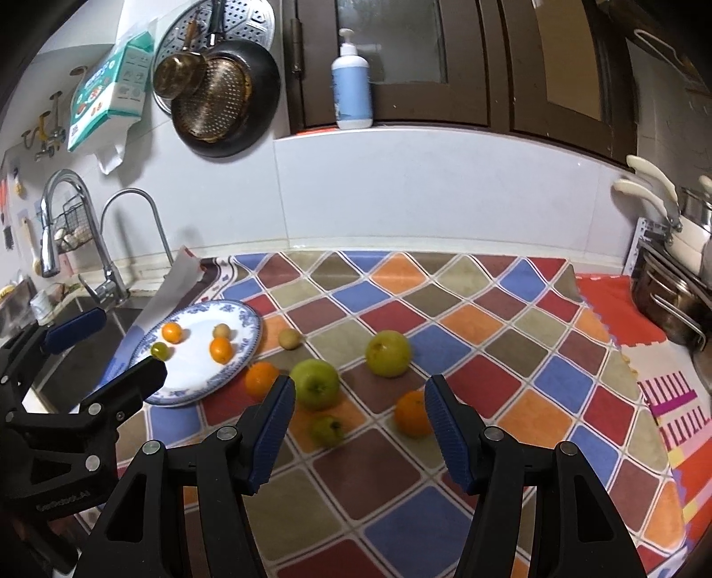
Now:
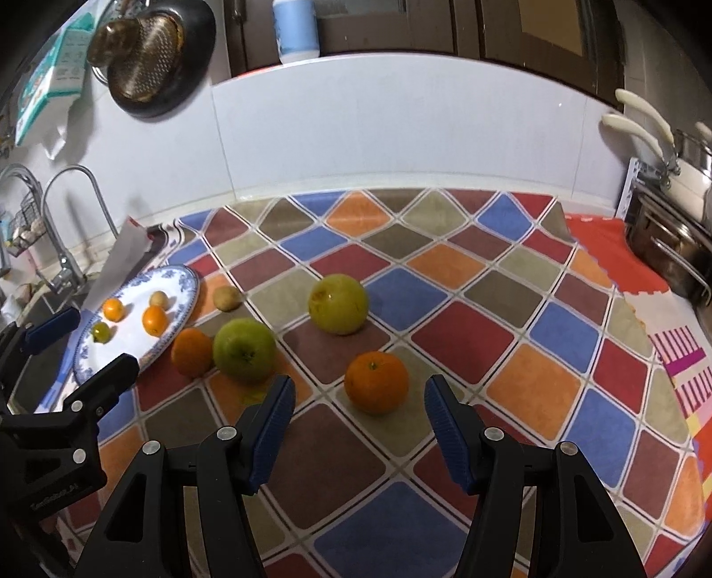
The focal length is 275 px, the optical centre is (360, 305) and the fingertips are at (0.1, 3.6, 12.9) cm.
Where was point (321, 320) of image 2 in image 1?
[376, 365]
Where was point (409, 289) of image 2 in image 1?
[441, 343]
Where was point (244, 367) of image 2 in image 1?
[316, 398]
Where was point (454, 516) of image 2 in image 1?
[469, 513]
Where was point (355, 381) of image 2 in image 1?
[405, 413]
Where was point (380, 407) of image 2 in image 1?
[420, 431]
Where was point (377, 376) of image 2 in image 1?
[420, 409]
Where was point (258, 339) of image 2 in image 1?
[328, 377]
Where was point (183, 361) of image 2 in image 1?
[258, 388]
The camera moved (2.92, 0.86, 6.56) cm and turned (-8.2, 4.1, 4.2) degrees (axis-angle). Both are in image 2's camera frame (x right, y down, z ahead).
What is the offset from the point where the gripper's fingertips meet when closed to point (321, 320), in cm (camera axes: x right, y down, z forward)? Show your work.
Match in image 1: (376, 365)
Lens distortion: small
Without the rotation = (376, 365) rotated by (8.2, -4.1, -4.2) degrees = (359, 324)
Disparity in x = 359 - 321 = 38 px
Pixels from centre = 359 - 360 = -1 px
Depth = (focal length * move right - pixels from centre * move ahead) / disparity = (275 * 2.92 - (-1) * 6.56) / 38 = (803 - (-6.56)) / 38 = 809.56 / 38 = 21.3 cm
Right of the camera = (x - centre x) * depth / focal length = (321 - 360) * 21.3 / 275 = -3.0 cm
Down from the camera = (y - centre y) * depth / focal length = (320 - 305) * 21.3 / 275 = 1.2 cm
From the fingertips = (right, down, depth) - fingertips = (-3.0, 1.2, 21.3) - (0.1, 3.6, 12.9) = (-3.1, -2.4, 8.4) cm
Between the fingers? no
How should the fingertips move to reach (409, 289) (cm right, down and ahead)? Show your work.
Match in image 1: (441, 343)
Lens distortion: too large to triangulate
Depth ~ 26.8 cm
Right of the camera = (x - centre x) * depth / focal length = (409 - 360) * 26.8 / 275 = 4.8 cm
Down from the camera = (y - centre y) * depth / focal length = (289 - 305) * 26.8 / 275 = -1.6 cm
From the fingertips = (right, down, depth) - fingertips = (4.8, -1.6, 26.8) - (0.1, 3.6, 12.9) = (4.7, -5.2, 13.9) cm
Between the fingers? no
